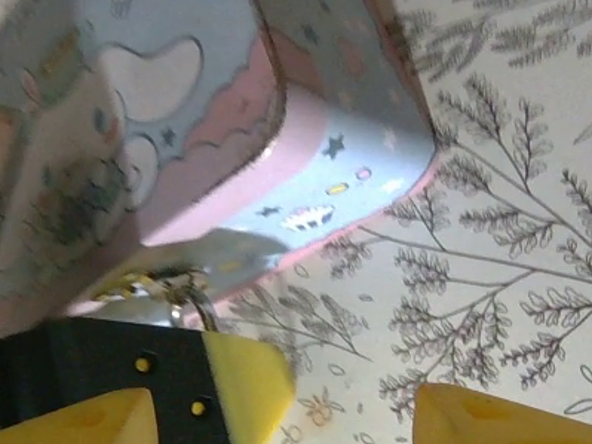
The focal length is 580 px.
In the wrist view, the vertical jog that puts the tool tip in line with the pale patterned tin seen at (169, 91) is 3.2 centimeters up.
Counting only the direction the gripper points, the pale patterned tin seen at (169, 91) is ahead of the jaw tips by 7.8 centimeters.
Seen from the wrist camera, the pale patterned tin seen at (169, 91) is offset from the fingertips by 2.8 centimeters left.
